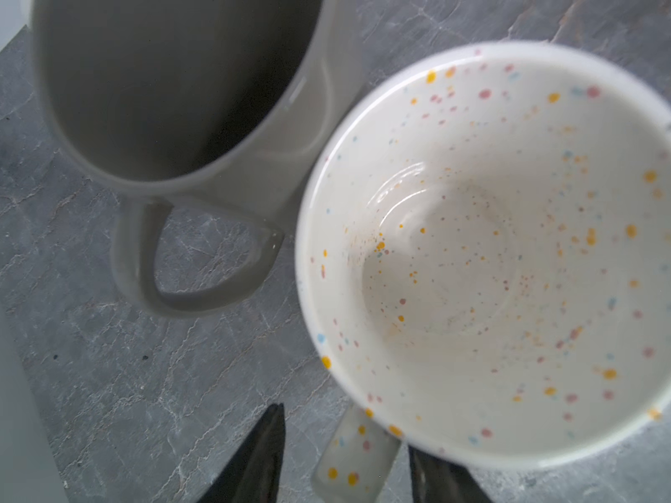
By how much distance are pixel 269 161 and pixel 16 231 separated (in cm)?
30.2

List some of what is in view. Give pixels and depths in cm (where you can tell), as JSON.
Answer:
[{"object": "speckled mug", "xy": [512, 252]}, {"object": "bench", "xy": [120, 370], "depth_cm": 20.6}]

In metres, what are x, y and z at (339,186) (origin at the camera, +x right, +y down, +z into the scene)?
(0.001, -0.018, 0.083)

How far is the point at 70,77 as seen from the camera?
0.078 metres

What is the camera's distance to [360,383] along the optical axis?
0.227 ft

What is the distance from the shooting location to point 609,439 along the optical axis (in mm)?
55

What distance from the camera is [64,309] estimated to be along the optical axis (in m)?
0.223

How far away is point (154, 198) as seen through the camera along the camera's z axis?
0.215 feet

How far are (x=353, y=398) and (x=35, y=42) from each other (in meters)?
0.113

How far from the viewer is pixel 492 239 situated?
0.455 ft

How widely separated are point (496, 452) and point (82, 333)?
274mm

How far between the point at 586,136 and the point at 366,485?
10.2 centimetres

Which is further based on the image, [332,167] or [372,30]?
[372,30]

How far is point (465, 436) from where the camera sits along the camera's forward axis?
0.065 metres

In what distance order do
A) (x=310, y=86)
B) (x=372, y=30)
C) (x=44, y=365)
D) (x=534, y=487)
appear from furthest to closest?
1. (x=44, y=365)
2. (x=372, y=30)
3. (x=534, y=487)
4. (x=310, y=86)

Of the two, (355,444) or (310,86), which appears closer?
(310,86)

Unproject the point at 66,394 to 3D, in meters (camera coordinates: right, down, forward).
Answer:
(-0.202, 0.101, 0.219)

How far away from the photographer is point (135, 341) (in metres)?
0.204
